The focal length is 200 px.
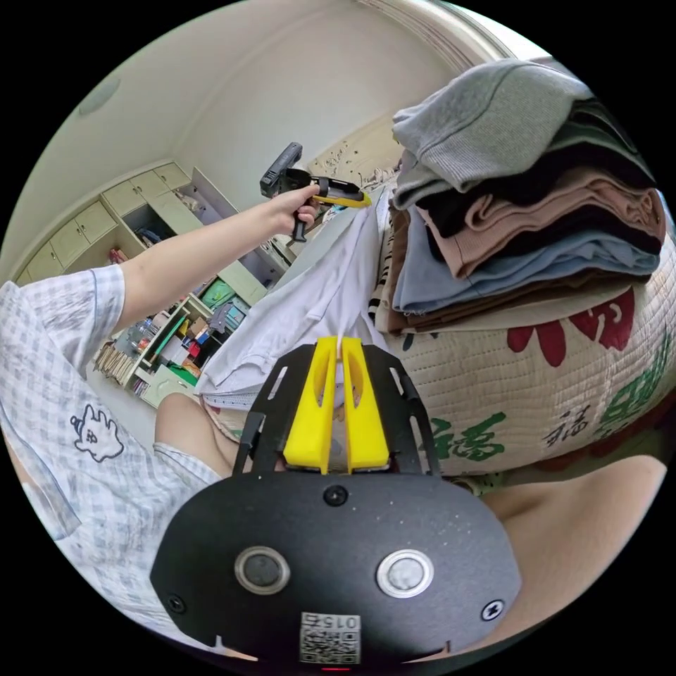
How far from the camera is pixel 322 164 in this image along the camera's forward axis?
2.42 m

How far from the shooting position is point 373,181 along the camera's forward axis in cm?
232.4

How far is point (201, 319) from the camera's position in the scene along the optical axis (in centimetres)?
296.3

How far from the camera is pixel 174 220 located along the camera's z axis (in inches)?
96.85

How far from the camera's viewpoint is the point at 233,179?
267.9cm

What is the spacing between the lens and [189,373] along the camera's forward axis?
2.85 metres

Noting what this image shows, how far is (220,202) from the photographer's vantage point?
303.9 centimetres

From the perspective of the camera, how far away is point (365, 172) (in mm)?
2450
